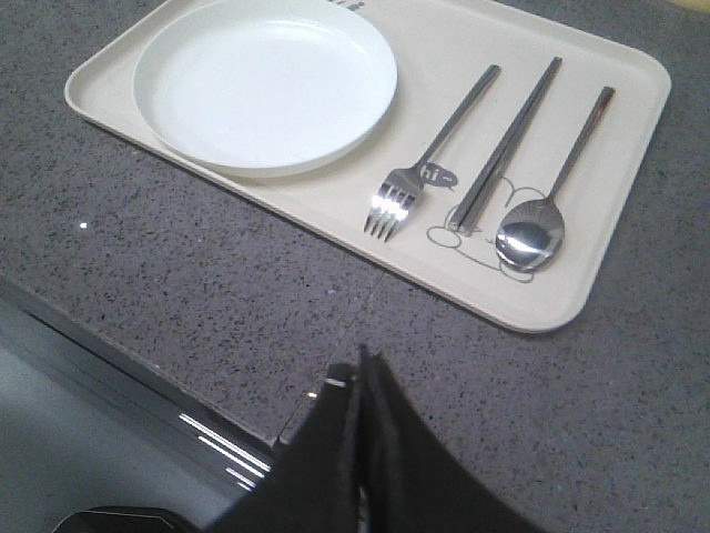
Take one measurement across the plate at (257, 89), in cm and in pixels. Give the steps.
Physical size: about 18.1 cm
Edges: (133, 88), (394, 88)
Size in the image = 394 - 133 = 261 px
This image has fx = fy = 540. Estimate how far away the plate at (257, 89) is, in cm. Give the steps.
Distance = focal length * physical size / size in the image = 540 * 18.1 / 261 = 37.4 cm
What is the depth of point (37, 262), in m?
0.324
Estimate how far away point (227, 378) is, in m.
0.287
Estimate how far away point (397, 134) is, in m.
0.381
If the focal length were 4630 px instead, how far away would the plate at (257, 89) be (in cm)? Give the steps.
Distance = focal length * physical size / size in the image = 4630 * 18.1 / 261 = 321.1 cm
